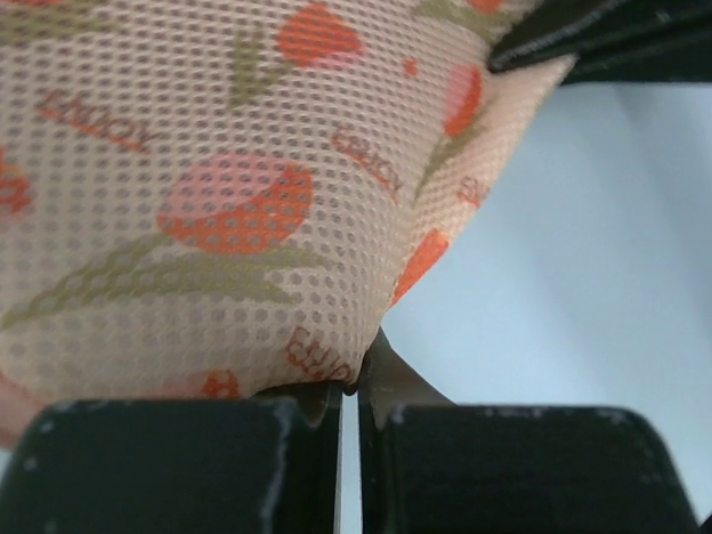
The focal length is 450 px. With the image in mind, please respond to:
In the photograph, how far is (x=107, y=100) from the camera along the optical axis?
0.335ft

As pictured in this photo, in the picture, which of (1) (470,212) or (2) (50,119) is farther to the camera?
(1) (470,212)

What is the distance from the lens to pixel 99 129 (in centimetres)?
10.0

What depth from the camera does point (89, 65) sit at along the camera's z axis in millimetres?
104

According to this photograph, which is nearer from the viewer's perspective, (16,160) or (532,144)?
(16,160)

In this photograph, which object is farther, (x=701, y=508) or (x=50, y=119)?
(x=701, y=508)

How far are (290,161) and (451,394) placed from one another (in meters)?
0.118

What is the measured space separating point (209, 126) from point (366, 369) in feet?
0.226

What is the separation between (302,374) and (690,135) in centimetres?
23.2

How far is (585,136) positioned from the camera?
198mm

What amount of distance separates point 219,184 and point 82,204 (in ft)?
0.095

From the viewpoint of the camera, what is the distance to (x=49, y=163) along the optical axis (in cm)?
9.5

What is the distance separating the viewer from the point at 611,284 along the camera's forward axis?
0.203 metres

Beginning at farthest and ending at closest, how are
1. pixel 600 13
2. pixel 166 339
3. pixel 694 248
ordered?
1. pixel 694 248
2. pixel 600 13
3. pixel 166 339

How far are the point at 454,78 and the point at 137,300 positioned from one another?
0.391 feet

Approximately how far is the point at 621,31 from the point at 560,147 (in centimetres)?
6.3

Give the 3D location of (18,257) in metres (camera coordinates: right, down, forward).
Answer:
(-0.068, -0.002, 0.089)

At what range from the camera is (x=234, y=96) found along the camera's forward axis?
0.113 metres

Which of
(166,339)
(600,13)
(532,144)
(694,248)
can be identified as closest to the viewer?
(166,339)

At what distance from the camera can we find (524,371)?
0.624 ft

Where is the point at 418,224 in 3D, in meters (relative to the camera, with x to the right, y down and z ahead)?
(0.019, -0.013, 0.133)

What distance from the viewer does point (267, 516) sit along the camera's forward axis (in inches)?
1.26

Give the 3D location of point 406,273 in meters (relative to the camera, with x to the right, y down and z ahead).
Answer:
(0.015, 0.002, 0.132)
